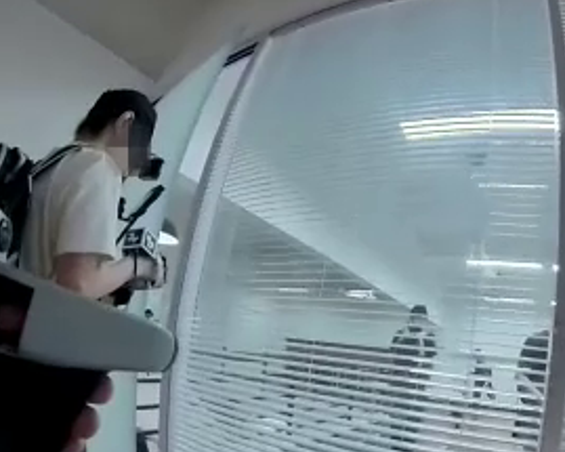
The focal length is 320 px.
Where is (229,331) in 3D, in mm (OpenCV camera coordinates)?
(-142, 254, 821)

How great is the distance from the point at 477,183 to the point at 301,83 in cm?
65.3

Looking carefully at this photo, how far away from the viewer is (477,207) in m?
0.539

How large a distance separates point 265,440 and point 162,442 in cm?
42.2

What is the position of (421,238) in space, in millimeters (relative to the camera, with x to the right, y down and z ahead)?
(260, 14, 588)

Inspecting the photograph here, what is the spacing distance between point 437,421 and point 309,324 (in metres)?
0.339

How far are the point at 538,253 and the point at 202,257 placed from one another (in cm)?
85.5

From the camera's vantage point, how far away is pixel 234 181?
3.352 feet

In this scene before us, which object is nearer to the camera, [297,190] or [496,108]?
[496,108]

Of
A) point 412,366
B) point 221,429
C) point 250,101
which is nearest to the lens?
point 412,366

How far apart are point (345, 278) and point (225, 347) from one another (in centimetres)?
37.3

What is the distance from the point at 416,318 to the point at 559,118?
1.667ft

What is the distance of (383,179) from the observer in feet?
2.285

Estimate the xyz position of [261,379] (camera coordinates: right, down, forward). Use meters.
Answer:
(-0.067, 0.339, 0.704)

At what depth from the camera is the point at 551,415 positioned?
0.995 ft

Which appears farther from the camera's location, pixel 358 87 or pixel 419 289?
pixel 358 87

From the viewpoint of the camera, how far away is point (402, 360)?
0.514 meters

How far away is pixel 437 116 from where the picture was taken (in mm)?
679

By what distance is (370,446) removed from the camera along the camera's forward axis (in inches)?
18.98

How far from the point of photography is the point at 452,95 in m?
0.680

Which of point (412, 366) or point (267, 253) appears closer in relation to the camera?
point (412, 366)

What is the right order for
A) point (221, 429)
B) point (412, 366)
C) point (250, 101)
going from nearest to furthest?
point (412, 366)
point (221, 429)
point (250, 101)

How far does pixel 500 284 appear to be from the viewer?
454 mm
